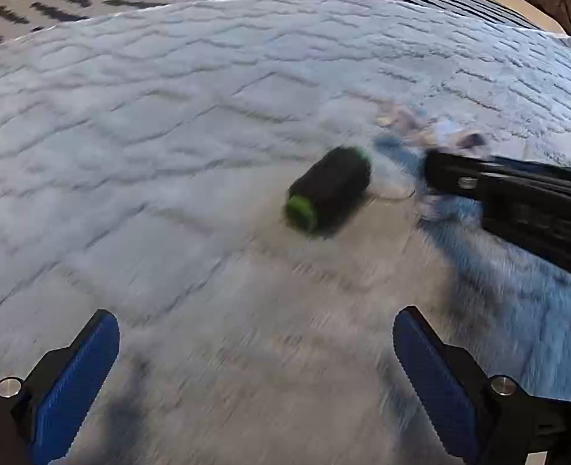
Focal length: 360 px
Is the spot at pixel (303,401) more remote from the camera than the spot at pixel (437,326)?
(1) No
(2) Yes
1

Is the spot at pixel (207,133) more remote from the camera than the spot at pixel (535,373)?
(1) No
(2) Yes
2

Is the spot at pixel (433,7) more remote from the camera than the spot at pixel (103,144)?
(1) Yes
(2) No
1

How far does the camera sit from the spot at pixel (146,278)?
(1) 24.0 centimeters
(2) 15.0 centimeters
2

